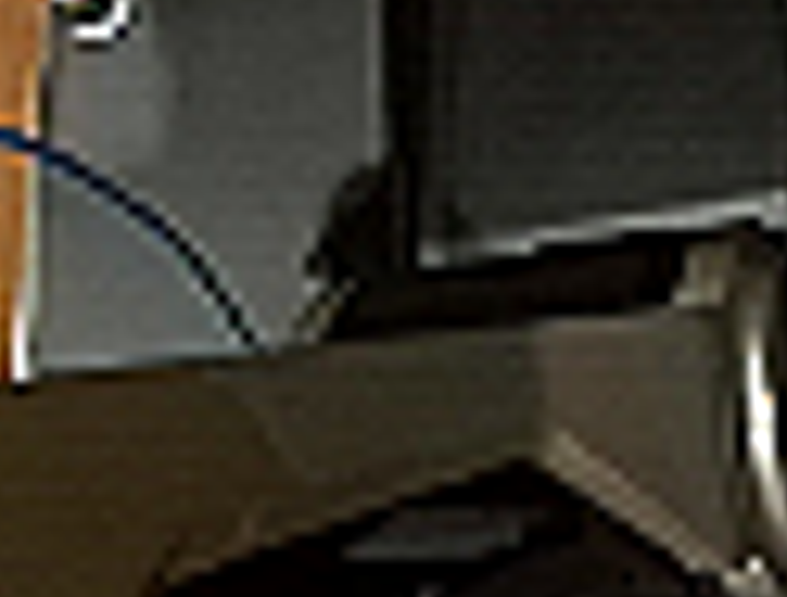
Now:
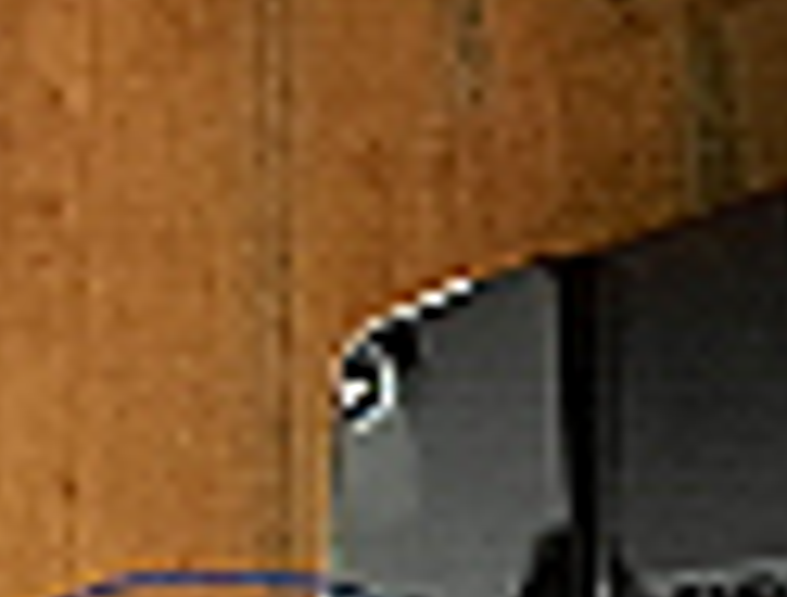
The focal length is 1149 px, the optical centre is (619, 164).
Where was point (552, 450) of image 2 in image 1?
[368, 64]
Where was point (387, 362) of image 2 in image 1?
out of view
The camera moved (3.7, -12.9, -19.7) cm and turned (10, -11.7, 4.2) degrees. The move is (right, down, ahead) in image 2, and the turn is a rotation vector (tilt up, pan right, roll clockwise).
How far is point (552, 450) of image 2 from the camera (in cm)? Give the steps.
In image 1: (368, 64)
Lens distortion: small
With the camera's turn undone = (368, 64) rotated by (-10, 11.7, -4.2) degrees = (608, 275)
Parallax in y = 275 - 450 = -175 px
Pixels from centre = 275 - 164 = 111 px
Depth = (focal length * move down - pixels from centre * move ahead) / parallax = (1149 * (-12.9) - 111 * (-19.7)) / (-175) = (-14822.1 - (-2186.7)) / (-175) = -12635.4 / (-175) = 72.2 cm
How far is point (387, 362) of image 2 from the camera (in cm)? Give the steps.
In image 1: out of view, so can't triangulate
Depth: about 82.4 cm
